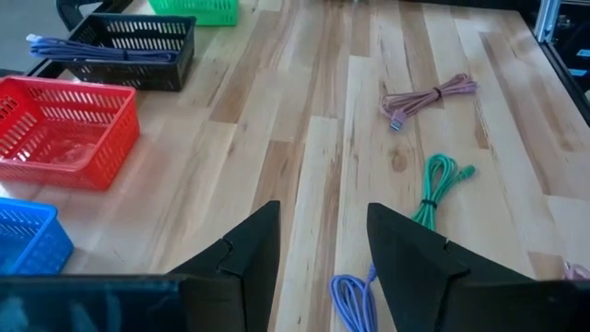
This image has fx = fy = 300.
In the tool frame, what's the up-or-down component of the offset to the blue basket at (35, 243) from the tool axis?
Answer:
In the eye-in-hand camera, the up/down gap between the gripper's aim and the blue basket at (35, 243) is 73 millimeters down.
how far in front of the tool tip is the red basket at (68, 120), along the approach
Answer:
The red basket at (68, 120) lies ahead of the gripper tips, along the gripper axis, by 259 millimeters.
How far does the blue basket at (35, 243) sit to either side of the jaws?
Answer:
The side-to-side move that centers the gripper on the blue basket at (35, 243) is 207 millimeters to the left.
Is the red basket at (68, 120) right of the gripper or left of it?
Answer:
Compared with the jaws, the red basket at (68, 120) is off to the left.
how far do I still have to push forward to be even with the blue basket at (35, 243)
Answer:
Depth-wise, along the approach, the blue basket at (35, 243) lies in front of the fingers by 93 millimeters.
